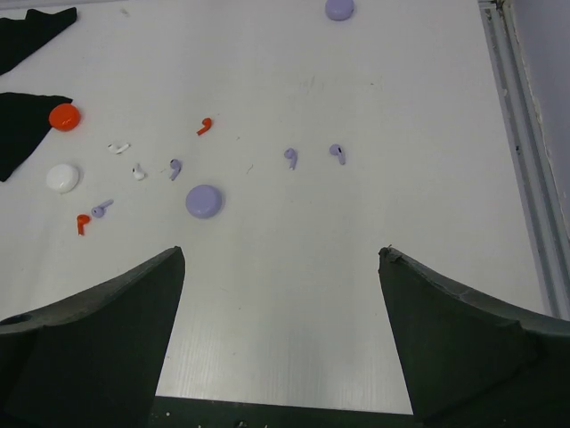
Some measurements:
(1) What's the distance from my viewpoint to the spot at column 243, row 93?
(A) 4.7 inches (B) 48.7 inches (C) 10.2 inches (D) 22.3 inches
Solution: D
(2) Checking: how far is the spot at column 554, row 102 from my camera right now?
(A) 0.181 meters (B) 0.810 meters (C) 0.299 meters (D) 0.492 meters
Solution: D
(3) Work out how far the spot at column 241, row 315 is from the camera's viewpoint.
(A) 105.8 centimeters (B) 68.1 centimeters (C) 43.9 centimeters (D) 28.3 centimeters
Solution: C
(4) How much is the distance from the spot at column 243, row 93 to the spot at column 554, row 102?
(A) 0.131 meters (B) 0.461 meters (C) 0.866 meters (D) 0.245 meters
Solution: B
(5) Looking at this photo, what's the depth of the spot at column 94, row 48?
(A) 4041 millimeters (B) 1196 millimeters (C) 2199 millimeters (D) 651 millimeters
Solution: D
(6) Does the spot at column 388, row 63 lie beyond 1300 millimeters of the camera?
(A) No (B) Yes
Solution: A
